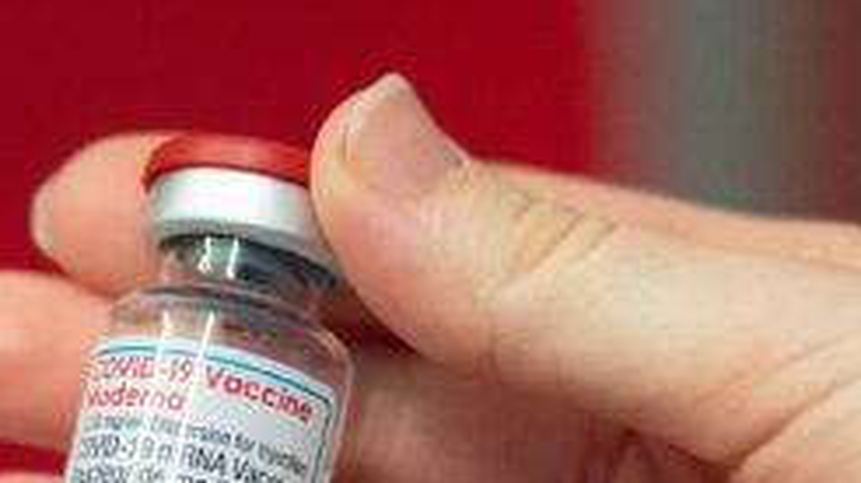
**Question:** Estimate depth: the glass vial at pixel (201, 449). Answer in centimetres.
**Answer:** 29.8 centimetres

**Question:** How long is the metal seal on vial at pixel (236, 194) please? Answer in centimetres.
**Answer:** 1.7 centimetres

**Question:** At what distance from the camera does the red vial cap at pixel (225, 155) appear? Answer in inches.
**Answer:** 12.2 inches

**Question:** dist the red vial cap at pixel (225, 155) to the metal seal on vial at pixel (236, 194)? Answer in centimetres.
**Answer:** 0.4 centimetres

